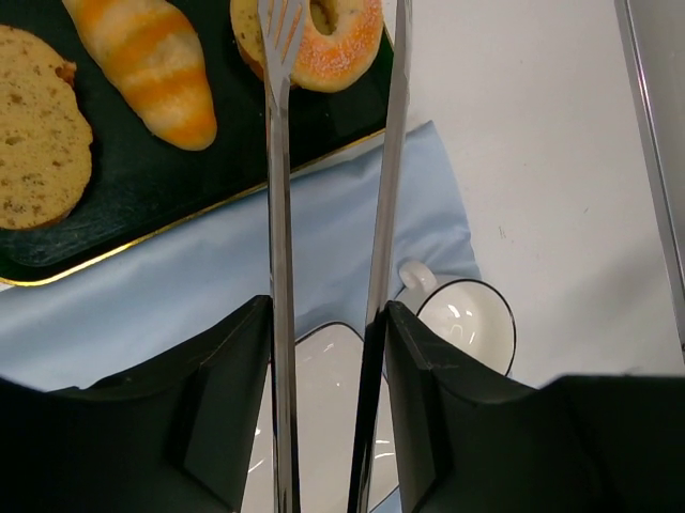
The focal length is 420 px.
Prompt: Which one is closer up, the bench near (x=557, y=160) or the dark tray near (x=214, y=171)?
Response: The dark tray.

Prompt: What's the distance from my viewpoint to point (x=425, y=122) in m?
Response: 0.367 metres.

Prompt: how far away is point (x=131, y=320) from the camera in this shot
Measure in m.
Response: 0.276 metres.

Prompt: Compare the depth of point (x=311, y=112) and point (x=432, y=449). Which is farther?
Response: Point (x=311, y=112).

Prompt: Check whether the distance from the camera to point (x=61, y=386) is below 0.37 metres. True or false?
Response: True.

